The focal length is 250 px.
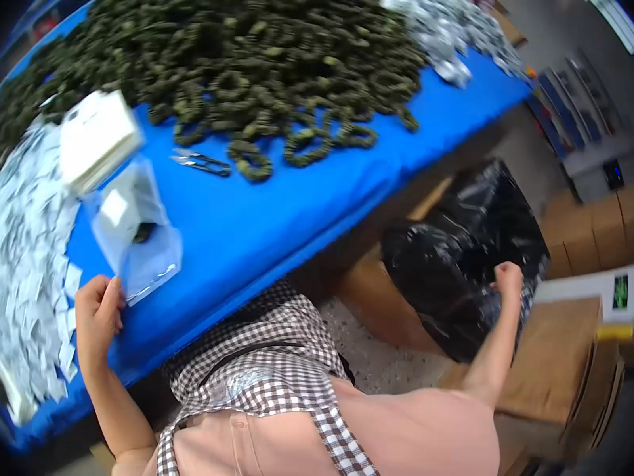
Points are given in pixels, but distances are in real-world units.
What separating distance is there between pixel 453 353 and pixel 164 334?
680 mm

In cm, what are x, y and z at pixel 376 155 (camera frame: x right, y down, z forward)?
(10.0, -13.9, 38.6)

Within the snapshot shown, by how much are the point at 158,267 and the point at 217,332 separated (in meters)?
0.22

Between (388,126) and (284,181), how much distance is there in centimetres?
22.7

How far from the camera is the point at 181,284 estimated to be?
0.915 feet

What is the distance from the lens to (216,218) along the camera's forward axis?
296 millimetres

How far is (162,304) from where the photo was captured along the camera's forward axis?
0.27 meters

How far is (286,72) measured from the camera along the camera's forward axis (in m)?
0.33

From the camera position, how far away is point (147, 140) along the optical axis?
294 millimetres

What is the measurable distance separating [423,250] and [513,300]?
0.22 metres

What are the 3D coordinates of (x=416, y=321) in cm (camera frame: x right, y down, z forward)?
(27.2, 23.1, 60.8)

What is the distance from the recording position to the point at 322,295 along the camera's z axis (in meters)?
1.18

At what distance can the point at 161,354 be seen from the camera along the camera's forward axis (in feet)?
0.90

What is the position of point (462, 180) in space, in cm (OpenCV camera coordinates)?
(42.5, -17.0, 61.3)

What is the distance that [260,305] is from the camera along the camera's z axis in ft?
1.63

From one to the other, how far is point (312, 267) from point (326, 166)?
2.816 feet

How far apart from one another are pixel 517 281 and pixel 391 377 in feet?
3.31

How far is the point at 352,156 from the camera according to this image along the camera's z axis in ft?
1.23
